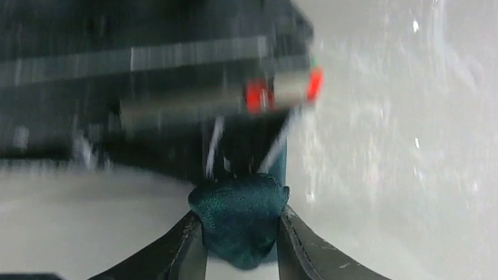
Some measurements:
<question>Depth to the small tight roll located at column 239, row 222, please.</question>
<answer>approx. 14 cm</answer>
